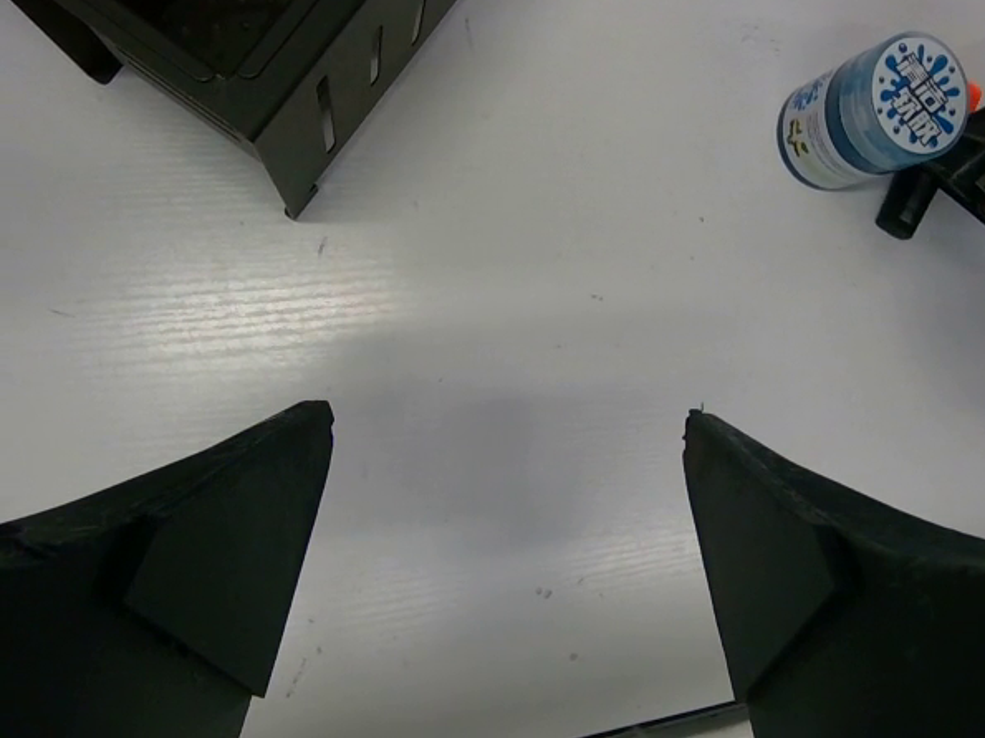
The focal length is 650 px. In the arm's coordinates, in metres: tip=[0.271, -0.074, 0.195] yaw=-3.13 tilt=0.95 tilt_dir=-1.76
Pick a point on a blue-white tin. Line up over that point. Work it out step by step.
Blue-white tin: at (881, 115)
Spot straight below the gripper: (419, 394)
Offset right in the picture ≈ 0.215 m
Offset up in the picture ≈ 0.139 m
Picture right, in the arm's axes = (cos(yaw), sin(yaw)) = (cos(-3.13), sin(-3.13)) = (-1.000, -0.012)
Picture up, in the arm's axes = (-sin(yaw), cos(yaw)) = (0.012, -1.000)
Move = offset right × picture right + offset up × picture up = 0.215 × (-1.000, -0.012) + 0.139 × (0.012, -1.000) = (-0.213, -0.142) m
Goal = tip + move = (0.271, -0.074) + (-0.213, -0.142) = (0.058, -0.216) m
Distance to move = √((-0.213)² + (-0.142)²) = 0.256 m
Lined up before moving (within 0.02 m)? 0.256 ≥ 0.02, so no
